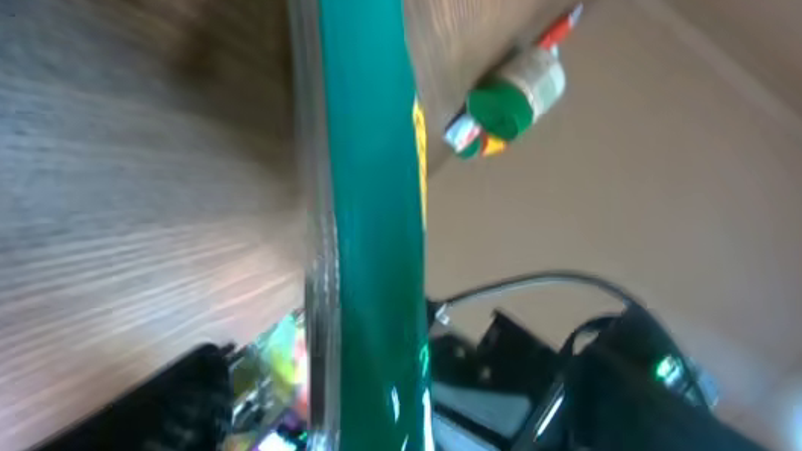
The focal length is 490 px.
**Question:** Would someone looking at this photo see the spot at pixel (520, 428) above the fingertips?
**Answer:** No.

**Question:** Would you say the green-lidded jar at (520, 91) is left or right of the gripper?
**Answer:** right

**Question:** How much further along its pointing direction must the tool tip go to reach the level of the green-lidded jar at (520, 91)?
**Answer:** That'd be 387 millimetres.

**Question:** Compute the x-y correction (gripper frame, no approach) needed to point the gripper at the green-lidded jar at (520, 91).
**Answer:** You'd move 107 millimetres to the right and 45 millimetres down.

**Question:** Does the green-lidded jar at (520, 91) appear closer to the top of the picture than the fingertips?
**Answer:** Yes.

